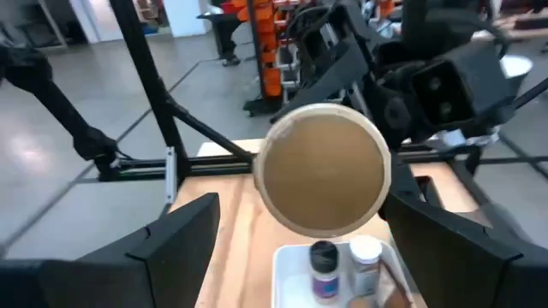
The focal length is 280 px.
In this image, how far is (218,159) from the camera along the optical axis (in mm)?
841

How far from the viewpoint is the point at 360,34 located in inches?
8.08

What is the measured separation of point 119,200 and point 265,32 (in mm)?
1909

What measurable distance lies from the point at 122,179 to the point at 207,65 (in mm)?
4364

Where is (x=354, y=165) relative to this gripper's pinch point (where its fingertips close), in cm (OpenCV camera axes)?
(2.4, -1.4, 1.3)

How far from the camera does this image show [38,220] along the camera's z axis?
2.05 m

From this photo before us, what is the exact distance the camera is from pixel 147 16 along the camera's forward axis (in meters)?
5.27

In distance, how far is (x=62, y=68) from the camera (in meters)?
5.18

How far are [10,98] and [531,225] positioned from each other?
6686 mm

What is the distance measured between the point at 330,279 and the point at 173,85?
407.9cm

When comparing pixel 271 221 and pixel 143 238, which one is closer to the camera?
pixel 143 238

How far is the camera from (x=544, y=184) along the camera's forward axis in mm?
1737

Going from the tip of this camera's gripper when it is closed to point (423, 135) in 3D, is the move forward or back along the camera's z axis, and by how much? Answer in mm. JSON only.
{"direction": "forward", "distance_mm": 107}

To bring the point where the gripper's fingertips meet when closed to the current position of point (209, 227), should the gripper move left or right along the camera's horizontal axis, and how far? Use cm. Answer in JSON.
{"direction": "left", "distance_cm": 3.3}

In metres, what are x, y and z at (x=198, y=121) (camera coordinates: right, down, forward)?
(-0.201, -0.089, 0.723)

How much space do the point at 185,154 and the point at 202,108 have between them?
263.8 cm

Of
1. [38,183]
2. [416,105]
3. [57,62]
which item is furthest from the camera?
[57,62]

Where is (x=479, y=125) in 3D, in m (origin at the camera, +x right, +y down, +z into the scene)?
(0.139, -0.021, 0.187)

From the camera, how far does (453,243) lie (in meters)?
0.07

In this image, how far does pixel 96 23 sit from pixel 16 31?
124.1 centimetres

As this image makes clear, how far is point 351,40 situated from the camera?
199 mm

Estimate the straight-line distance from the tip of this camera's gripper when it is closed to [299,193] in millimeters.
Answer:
16

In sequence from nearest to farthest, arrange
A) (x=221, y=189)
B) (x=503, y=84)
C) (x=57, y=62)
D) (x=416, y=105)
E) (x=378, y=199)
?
(x=378, y=199)
(x=503, y=84)
(x=416, y=105)
(x=221, y=189)
(x=57, y=62)

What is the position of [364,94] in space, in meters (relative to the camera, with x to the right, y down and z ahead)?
(0.073, -0.051, 0.227)

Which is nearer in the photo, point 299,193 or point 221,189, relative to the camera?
point 299,193

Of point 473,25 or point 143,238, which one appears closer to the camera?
point 143,238

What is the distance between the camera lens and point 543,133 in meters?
2.19
